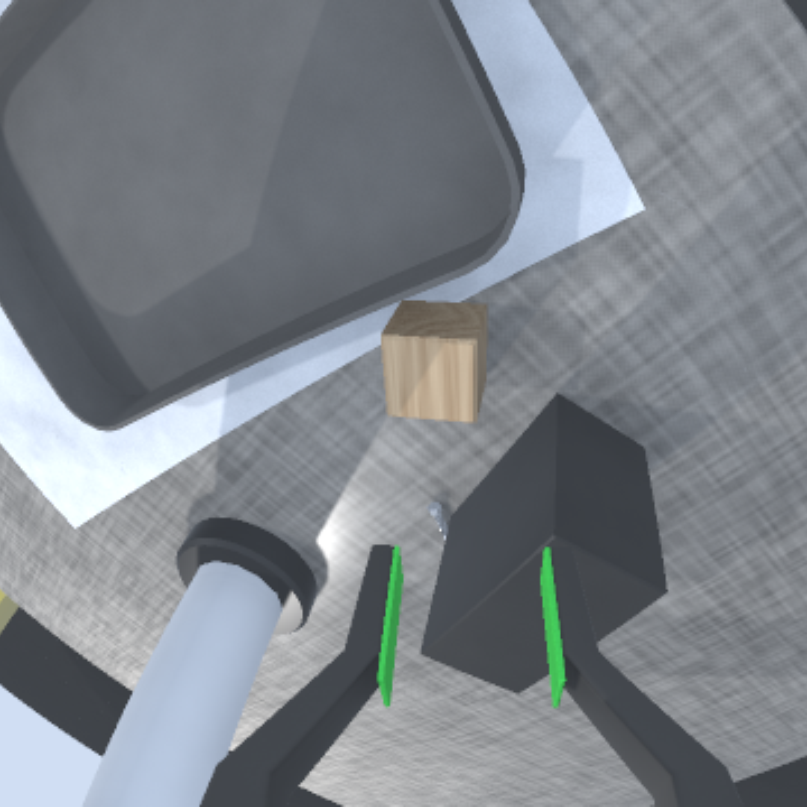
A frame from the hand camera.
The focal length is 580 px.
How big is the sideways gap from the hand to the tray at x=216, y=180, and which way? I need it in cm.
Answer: Left 10 cm
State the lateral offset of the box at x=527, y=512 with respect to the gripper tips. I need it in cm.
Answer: Right 2 cm
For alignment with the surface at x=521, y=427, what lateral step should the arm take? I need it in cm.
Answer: Right 2 cm
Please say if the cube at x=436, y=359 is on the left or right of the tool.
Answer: Left
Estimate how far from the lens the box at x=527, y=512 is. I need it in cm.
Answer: 20 cm
